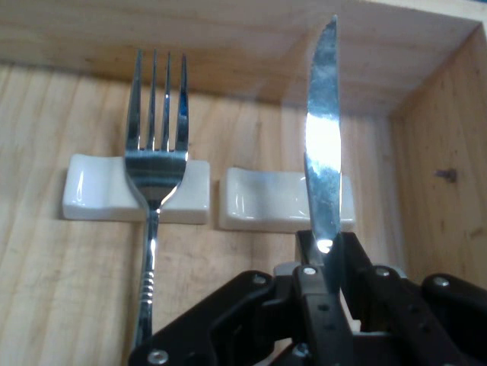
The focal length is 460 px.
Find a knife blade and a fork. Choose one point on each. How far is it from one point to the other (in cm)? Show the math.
Knife blade: at (323, 141), depth ≈ 18.3 cm
Fork: at (154, 171), depth ≈ 23.7 cm
Offset in the image plane ≈ 7.8 cm
Depth offset = 23.7 − 18.3 = 5.4 cm
Distance = √(offset in the image plane² + depth offset²) = √(7.8² + 5.4²) = 9.5 cm
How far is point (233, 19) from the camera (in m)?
0.250
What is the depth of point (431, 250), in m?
0.258
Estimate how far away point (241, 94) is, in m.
0.300
